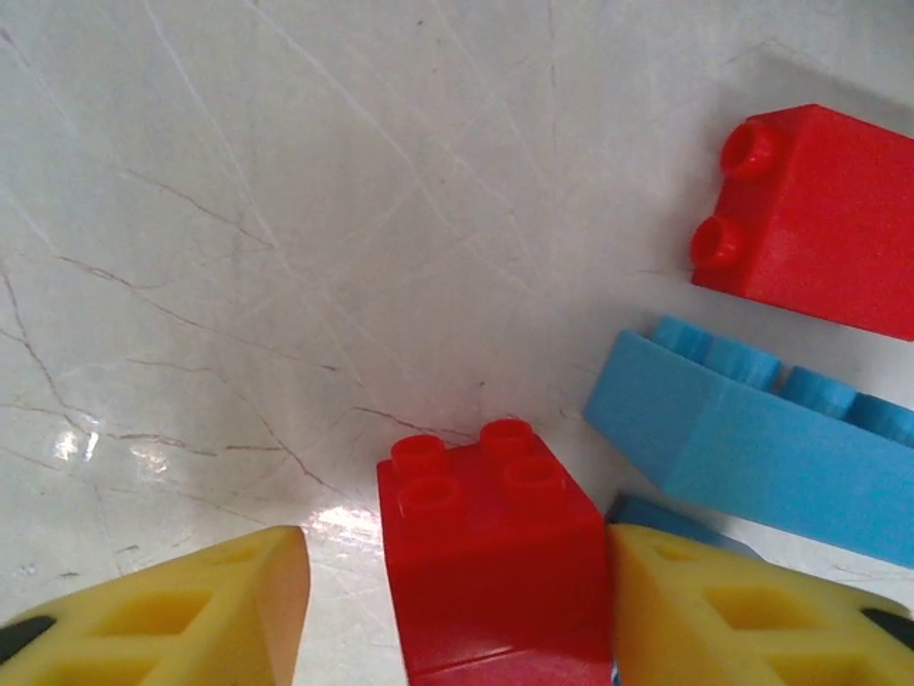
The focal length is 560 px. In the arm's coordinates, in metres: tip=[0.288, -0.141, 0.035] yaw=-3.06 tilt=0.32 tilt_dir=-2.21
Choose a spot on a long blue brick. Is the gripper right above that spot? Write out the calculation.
Long blue brick: at (757, 430)
Where the gripper would land: (453, 557)
Offset right in the picture: about 0.041 m
Offset up in the picture: about 0.025 m
Picture right, in the arm's axes = (cos(yaw), sin(yaw)) = (cos(-3.06), sin(-3.06)) = (-0.997, -0.082)
Picture up, in the arm's axes = (-sin(yaw), cos(yaw)) = (0.082, -0.997)
Move = offset right * picture right + offset up * picture up = 0.041 * (-0.997, -0.082) + 0.025 * (0.082, -0.997) = (-0.039, -0.028) m
New position = tip + move = (0.288, -0.141) + (-0.039, -0.028) = (0.249, -0.169) m
Distance to move = sqrt((-0.039)^2 + (-0.028)^2) = 0.048 m
Lined up (within 0.02 m)? 0.048 >= 0.02, so no
